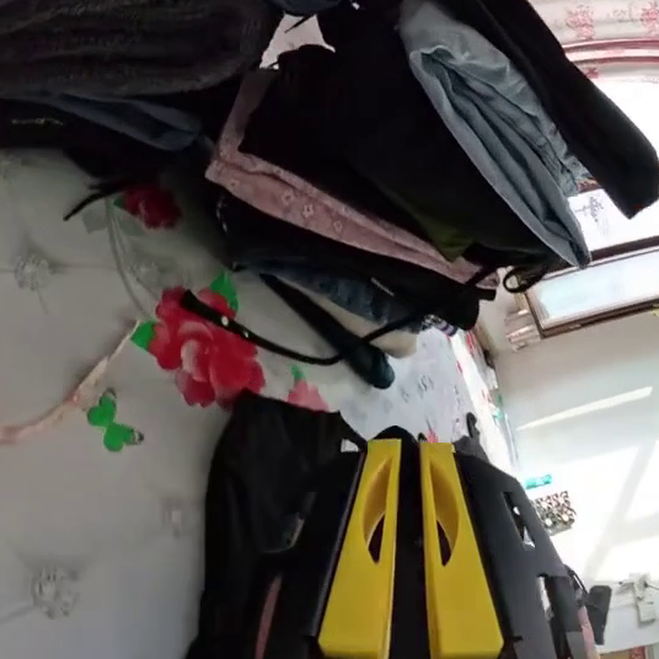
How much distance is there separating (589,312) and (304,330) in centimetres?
211.4

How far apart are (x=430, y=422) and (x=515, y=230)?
28.80 inches

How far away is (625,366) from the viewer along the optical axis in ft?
6.53

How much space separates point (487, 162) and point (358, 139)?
4.79 inches

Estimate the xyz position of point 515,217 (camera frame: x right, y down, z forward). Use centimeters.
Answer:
(19.2, -13.6, 34.5)

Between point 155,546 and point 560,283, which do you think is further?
point 560,283

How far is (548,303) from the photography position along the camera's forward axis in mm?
2270

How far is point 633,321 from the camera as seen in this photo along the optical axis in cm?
208.9

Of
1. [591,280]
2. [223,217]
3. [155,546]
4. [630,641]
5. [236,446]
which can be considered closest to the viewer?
[155,546]

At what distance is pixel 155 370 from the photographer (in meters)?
0.35

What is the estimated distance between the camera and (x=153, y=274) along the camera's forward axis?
15.77 inches

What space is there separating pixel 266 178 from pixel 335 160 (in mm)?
72

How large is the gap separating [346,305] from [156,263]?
28.5 cm

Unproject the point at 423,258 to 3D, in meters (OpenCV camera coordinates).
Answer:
(0.118, -0.096, 0.449)

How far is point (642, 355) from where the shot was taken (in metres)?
1.94

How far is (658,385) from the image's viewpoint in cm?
175.2

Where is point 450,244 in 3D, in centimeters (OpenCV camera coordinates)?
(14.9, -11.7, 43.6)

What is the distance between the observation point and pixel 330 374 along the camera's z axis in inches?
24.65

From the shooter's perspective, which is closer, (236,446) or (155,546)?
(155,546)

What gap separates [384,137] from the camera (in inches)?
12.37

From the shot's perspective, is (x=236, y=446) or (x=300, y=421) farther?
(x=300, y=421)

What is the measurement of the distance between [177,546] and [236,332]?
27.7 centimetres

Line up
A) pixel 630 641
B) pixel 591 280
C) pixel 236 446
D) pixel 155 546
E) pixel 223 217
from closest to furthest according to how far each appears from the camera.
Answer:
1. pixel 155 546
2. pixel 236 446
3. pixel 223 217
4. pixel 630 641
5. pixel 591 280
